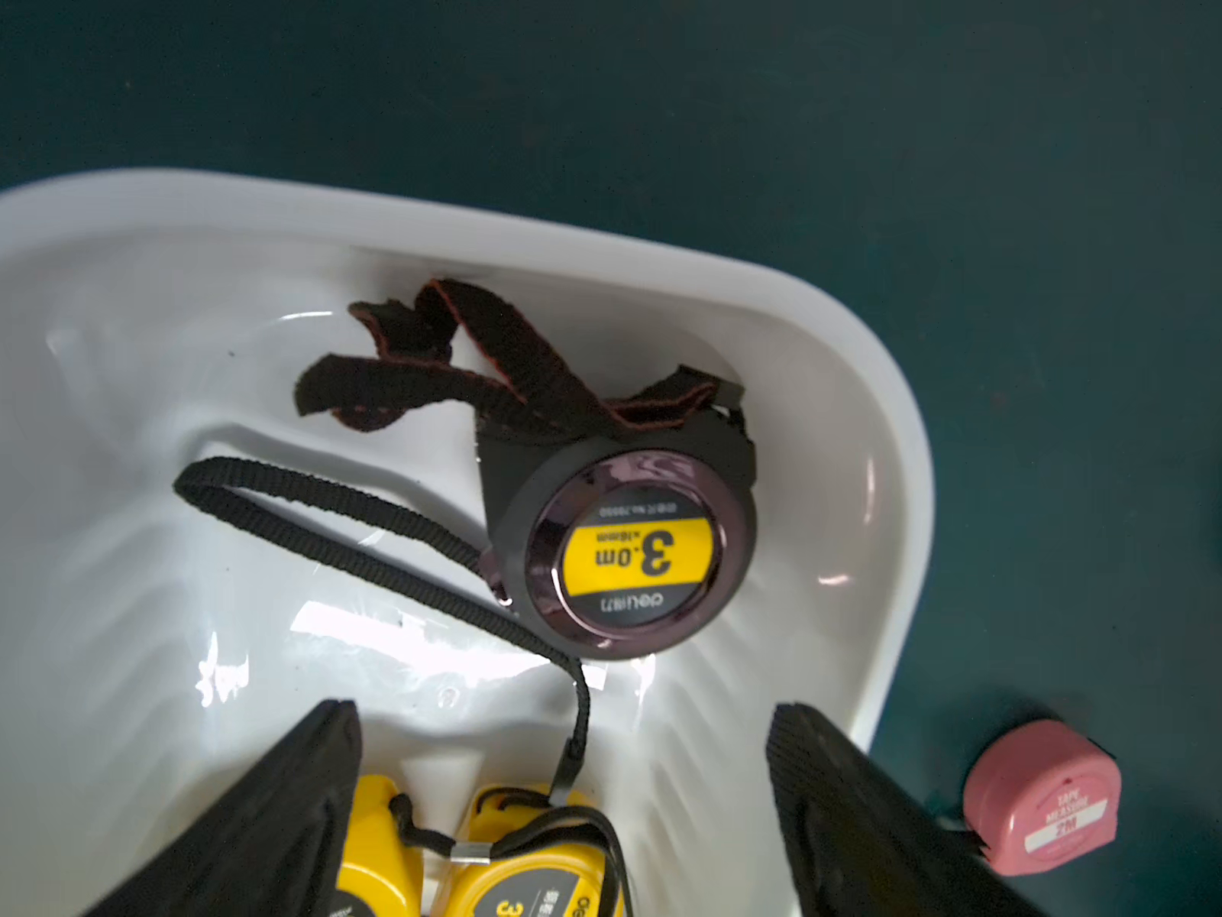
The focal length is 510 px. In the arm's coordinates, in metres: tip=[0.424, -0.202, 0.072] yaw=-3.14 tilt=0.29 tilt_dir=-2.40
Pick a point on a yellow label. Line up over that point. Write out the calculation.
Yellow label: pixel (638, 555)
Where the gripper would land: (546, 654)
Offset right in the image: about 0.019 m
Offset up in the image: about 0.022 m
Image right, in the arm's axes = (cos(yaw), sin(yaw)) = (cos(-3.14), sin(-3.14)) = (-1.000, -0.002)
Image up, in the arm's axes = (-sin(yaw), cos(yaw)) = (0.002, -1.000)
Move = offset right * image right + offset up * image up = 0.019 * (-1.000, -0.002) + 0.022 * (0.002, -1.000) = (-0.019, -0.022) m
New position = tip + move = (0.424, -0.202) + (-0.019, -0.022) = (0.405, -0.224) m
Length of the move = sqrt((-0.019)^2 + (-0.022)^2) = 0.029 m
Lined up to begin with (within 0.02 m)? 0.029 >= 0.02, so no
